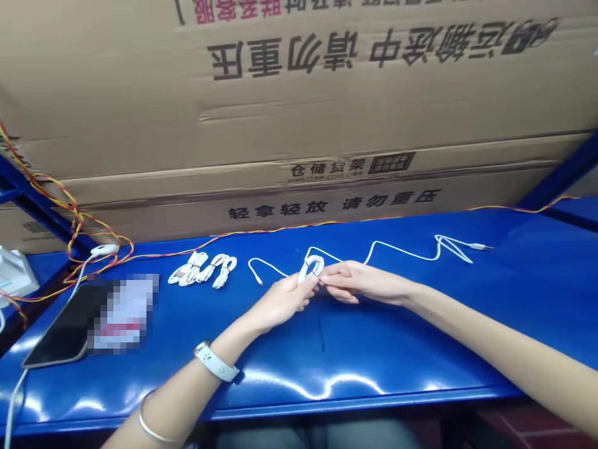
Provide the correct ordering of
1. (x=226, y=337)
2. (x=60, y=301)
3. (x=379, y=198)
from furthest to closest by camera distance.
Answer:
(x=379, y=198), (x=60, y=301), (x=226, y=337)

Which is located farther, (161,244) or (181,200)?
(161,244)

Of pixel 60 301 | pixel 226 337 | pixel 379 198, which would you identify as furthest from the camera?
pixel 379 198

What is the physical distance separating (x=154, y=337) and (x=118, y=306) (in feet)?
0.346

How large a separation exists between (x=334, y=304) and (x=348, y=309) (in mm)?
21

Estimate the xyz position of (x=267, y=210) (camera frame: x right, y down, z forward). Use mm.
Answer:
(-74, -42, 455)

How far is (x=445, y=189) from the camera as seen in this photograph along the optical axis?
55.1 centimetres

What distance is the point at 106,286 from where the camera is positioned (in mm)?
288

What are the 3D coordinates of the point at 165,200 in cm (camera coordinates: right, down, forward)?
(-27.5, -6.6, 35.6)

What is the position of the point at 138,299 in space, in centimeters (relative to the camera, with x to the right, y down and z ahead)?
(-30.9, 19.5, 32.2)

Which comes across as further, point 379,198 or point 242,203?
point 379,198

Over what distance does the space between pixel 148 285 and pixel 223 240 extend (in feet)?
0.653

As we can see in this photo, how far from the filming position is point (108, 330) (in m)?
0.284

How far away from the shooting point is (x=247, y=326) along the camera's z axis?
223 mm

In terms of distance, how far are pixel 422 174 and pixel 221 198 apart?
16.73 inches

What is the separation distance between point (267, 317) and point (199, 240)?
1.058 feet

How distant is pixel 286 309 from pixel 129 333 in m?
0.268

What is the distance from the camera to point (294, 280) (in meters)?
0.292

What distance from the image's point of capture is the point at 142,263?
1.224ft

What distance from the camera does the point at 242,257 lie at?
412 millimetres

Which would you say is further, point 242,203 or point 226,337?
point 242,203

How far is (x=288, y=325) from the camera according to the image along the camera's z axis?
29.5cm

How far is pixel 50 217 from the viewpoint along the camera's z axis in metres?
0.318
